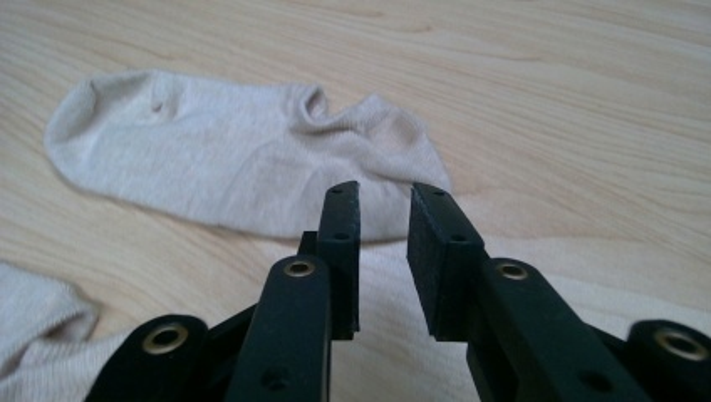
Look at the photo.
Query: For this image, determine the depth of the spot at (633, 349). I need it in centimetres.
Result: 5.8 cm
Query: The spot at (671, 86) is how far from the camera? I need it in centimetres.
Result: 18.8 cm
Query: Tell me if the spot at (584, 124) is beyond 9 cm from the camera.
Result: yes
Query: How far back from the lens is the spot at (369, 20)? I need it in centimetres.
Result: 22.4 cm
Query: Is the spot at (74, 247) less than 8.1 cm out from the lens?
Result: no
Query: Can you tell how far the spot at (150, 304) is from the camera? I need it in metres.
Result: 0.129 m
